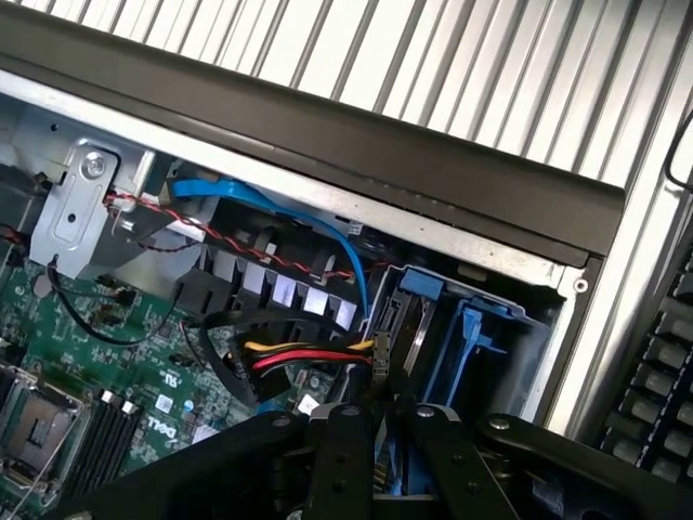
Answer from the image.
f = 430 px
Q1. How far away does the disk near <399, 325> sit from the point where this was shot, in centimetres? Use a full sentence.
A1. The range from the camera to the disk near <399, 325> is 18.5 centimetres.

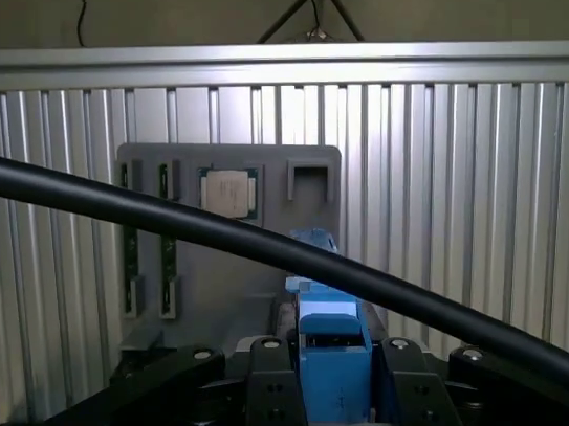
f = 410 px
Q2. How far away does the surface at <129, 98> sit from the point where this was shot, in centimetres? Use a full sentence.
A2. The range from the camera to the surface at <129, 98> is 38.6 centimetres.

